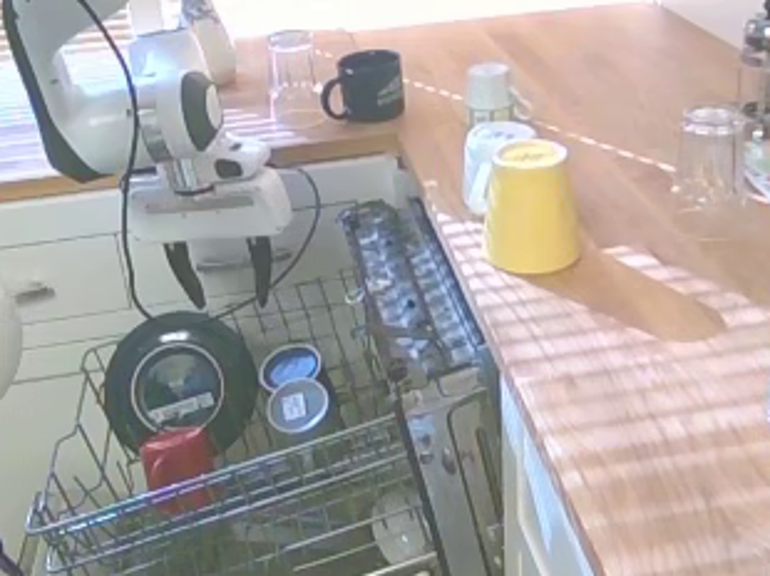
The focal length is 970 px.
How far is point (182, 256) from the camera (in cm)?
118.6
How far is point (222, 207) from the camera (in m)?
1.139
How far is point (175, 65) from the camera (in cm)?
103.2
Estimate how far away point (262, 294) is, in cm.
118.2
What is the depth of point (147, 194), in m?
1.154
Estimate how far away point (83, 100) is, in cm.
99.3
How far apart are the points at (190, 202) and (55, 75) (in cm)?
26.9
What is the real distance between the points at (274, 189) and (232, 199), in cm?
5.2
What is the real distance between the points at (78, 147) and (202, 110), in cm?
12.9
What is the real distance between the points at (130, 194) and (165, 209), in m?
0.045
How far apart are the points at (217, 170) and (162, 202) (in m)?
0.102
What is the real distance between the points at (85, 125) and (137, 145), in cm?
5.5
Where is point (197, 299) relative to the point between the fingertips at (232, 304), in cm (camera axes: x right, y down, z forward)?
-4.3, -0.6, -0.1
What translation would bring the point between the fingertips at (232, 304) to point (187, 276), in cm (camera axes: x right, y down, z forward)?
-5.2, -3.6, -1.4
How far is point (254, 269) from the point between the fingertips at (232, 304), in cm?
7.1
